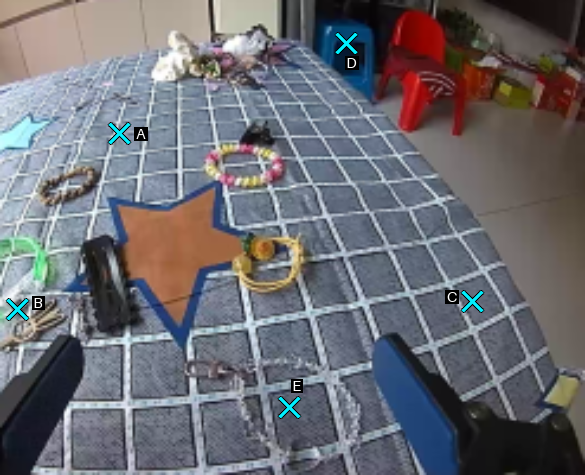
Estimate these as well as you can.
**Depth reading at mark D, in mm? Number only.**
1466

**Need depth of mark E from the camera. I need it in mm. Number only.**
178

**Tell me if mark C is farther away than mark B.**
yes

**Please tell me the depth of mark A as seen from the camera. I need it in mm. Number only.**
353

